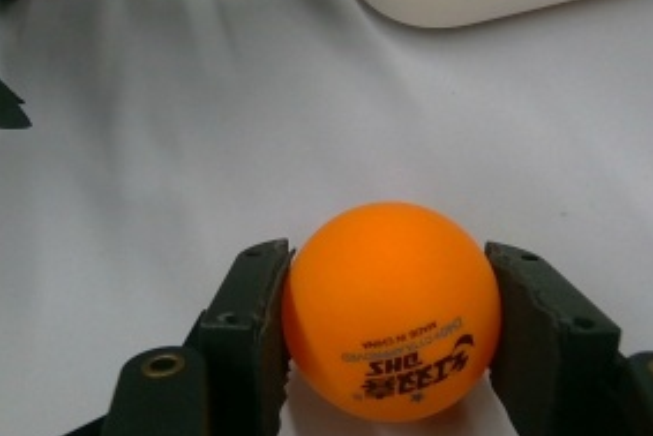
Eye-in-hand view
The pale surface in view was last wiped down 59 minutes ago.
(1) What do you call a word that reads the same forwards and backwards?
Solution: A word that reads the same both ways is called a palindrome.
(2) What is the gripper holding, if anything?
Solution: The gripper has an orange ball between its two fingers.
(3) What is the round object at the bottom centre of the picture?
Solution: A table tennis ball.
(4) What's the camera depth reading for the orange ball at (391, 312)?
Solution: The orange ball at (391, 312) sits about 0.065 m away.
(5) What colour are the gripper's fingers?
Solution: The gripper's fingers are black.
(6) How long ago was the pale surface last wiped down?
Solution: 59 minutes ago.
